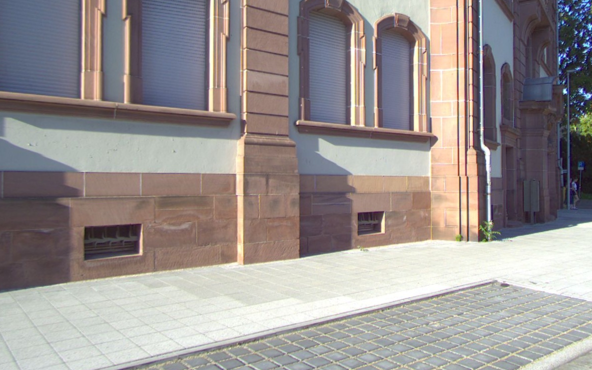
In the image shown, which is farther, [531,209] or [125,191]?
[531,209]

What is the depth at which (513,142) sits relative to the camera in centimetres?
1581

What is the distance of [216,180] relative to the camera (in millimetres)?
8330

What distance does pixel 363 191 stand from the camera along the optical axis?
10297 millimetres

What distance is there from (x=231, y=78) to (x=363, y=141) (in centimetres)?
327

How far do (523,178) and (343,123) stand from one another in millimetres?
9368

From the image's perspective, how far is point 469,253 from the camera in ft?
30.5

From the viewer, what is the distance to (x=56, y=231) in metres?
6.85

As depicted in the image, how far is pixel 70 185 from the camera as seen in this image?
7.00m

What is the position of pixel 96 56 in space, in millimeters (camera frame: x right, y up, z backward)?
(-2862, 1773, -7166)

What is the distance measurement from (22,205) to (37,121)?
3.64ft

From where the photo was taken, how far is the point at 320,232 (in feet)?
31.4

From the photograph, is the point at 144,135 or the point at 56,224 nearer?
the point at 56,224

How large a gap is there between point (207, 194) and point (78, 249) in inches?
83.0

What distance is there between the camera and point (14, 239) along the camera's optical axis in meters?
6.56

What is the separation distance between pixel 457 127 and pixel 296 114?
436 centimetres

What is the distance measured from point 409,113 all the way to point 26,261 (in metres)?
8.36

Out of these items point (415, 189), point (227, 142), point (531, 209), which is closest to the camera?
point (227, 142)

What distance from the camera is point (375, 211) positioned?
10916 mm

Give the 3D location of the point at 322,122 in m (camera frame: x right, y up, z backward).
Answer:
(0.51, 1.16, -9.49)

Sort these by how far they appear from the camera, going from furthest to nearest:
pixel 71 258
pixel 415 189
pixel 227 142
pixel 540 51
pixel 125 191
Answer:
pixel 540 51, pixel 415 189, pixel 227 142, pixel 125 191, pixel 71 258

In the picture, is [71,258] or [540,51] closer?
[71,258]

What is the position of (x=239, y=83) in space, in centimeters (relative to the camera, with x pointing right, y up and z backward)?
(-98, 169, -860)
